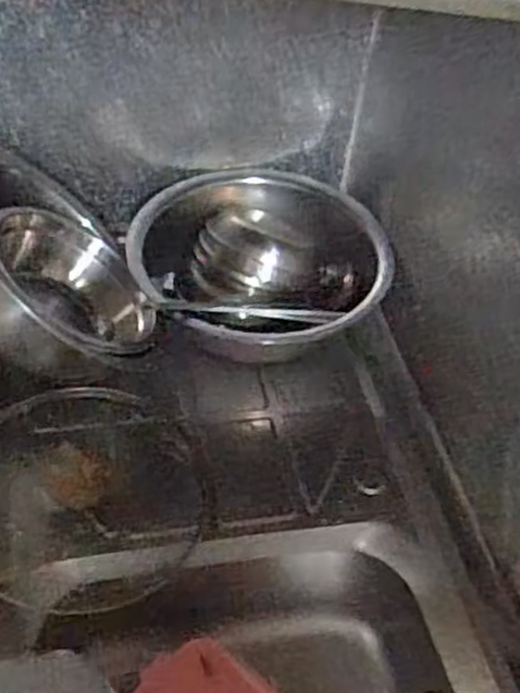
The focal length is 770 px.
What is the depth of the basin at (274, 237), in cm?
102.0
